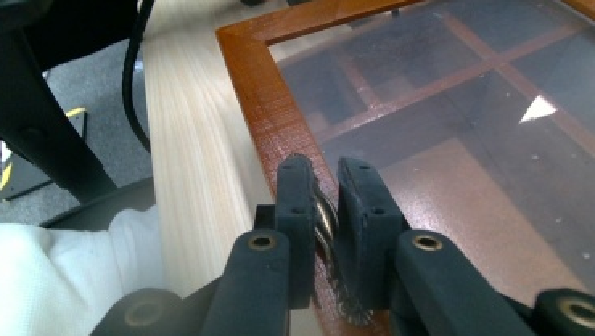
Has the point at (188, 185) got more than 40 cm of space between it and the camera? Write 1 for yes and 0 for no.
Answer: 0
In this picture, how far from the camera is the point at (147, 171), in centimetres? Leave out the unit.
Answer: 116.6
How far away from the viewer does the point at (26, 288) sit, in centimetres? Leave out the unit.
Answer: 26.6
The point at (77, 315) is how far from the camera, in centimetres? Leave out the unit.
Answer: 26.7
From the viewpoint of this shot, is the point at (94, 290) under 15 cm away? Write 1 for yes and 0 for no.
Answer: 0
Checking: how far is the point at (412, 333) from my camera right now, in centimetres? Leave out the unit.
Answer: 7.1
